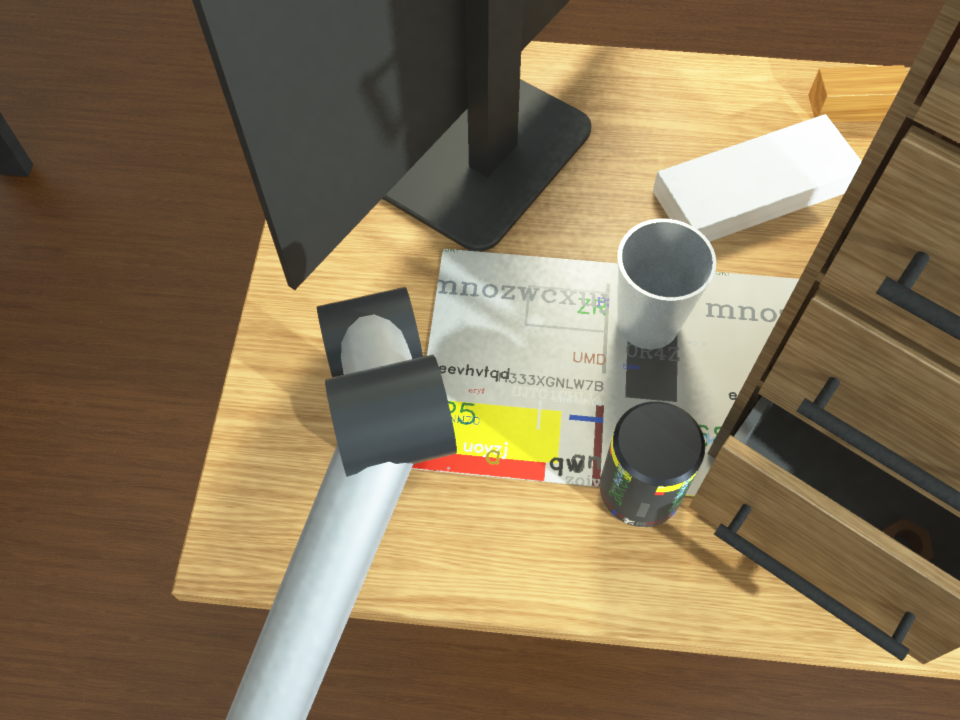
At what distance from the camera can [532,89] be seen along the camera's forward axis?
1.08 metres

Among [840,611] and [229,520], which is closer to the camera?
[840,611]

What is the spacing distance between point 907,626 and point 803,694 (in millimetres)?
1050

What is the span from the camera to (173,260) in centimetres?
211.0

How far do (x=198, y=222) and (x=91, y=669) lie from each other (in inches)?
38.05

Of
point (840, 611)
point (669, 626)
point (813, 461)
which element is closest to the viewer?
point (840, 611)

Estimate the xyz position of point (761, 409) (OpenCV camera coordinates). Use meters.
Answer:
(0.225, 0.040, 0.772)

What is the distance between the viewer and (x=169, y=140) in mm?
2268

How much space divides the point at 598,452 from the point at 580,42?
176.1 centimetres

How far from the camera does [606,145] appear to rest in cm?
105.9

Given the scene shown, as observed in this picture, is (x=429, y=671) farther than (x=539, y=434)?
Yes

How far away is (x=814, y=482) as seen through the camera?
86.0 cm

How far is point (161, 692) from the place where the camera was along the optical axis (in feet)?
5.53

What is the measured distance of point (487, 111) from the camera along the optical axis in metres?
0.94

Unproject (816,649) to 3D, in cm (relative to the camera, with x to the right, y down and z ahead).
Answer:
(28.0, 24.1, 80.6)

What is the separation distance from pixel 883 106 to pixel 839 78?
2.29 inches

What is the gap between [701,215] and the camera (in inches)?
38.31
